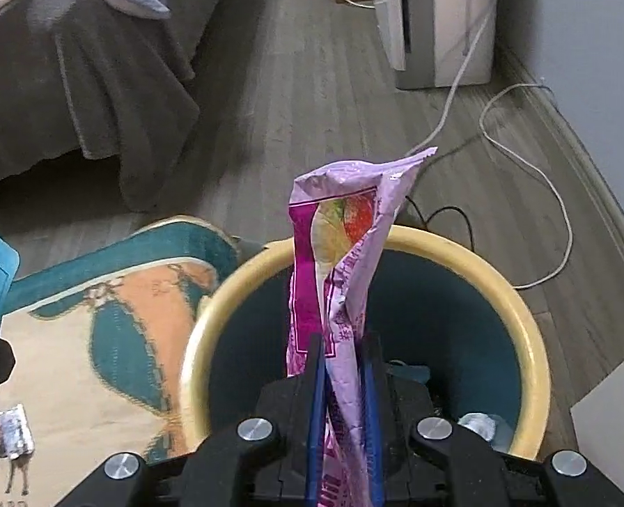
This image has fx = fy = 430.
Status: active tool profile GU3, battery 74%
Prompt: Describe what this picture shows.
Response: A gripper holds a crumpled pink wrapper over a dark bin with a yellowish rim, with a patterned rug and a grey wood-look floor around it.

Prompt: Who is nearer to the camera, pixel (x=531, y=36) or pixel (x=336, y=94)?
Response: Pixel (x=531, y=36).

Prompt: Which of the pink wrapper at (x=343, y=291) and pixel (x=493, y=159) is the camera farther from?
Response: Pixel (x=493, y=159).

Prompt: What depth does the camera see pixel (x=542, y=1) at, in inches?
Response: 24.6 inches.

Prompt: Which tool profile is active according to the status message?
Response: The active tool profile is GU3.

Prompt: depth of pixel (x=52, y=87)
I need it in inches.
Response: 25.1 inches.

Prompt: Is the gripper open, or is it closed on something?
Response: The gripper is closed on a crumpled pink wrapper.

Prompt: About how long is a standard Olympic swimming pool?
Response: 50 metres

